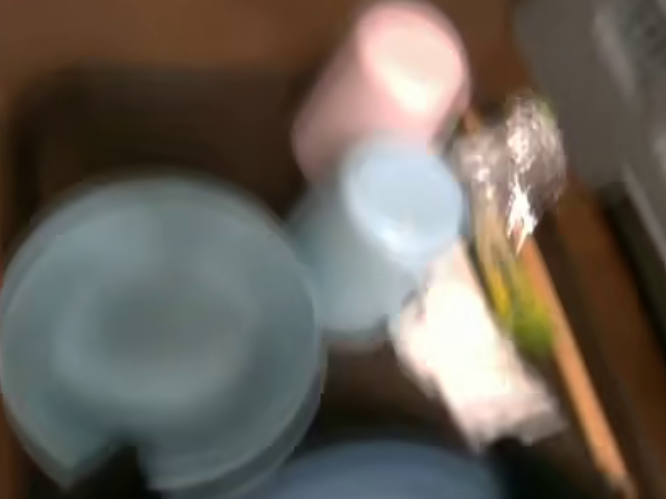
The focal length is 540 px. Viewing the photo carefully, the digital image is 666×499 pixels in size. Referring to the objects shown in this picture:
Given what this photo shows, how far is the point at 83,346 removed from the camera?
0.754ft

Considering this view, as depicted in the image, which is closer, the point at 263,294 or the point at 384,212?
the point at 384,212

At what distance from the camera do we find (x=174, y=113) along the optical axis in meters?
0.298

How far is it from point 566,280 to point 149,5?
306 millimetres

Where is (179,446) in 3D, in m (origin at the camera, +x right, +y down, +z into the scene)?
(-0.064, 0.082, 0.219)

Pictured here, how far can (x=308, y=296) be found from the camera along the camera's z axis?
22.8 centimetres

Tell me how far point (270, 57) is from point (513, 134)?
0.155 m

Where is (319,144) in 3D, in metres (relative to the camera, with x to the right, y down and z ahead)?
(-0.007, -0.055, 0.287)

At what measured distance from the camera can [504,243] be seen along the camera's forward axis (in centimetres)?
31.2

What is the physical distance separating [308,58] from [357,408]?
0.219 metres

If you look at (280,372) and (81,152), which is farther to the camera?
(81,152)

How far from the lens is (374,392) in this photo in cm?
26.8

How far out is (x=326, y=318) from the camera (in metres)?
0.264

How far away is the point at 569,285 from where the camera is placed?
0.339m

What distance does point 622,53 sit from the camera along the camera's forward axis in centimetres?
34.6

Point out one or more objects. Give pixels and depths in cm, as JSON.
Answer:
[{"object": "bowl", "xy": [157, 327], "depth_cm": 24.4}]

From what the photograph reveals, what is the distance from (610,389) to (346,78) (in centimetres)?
23.2

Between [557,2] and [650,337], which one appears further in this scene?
[557,2]
